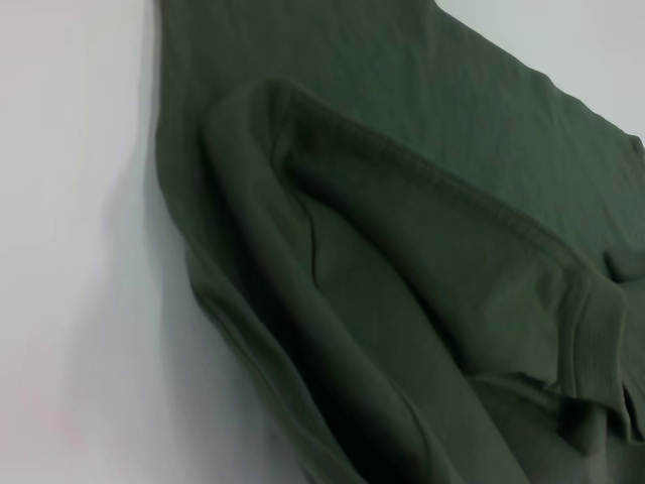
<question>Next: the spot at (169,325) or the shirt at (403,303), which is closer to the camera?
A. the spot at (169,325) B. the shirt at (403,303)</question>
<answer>A</answer>
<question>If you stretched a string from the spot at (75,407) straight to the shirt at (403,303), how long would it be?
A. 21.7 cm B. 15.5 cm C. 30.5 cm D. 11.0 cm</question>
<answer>B</answer>
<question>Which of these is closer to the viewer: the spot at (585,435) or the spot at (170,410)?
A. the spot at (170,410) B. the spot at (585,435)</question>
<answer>A</answer>
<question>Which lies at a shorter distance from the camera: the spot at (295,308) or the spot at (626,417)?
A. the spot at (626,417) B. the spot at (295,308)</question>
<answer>B</answer>
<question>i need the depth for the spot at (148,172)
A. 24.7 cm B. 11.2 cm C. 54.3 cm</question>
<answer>A</answer>
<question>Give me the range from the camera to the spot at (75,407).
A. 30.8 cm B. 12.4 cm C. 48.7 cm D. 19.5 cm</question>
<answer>D</answer>
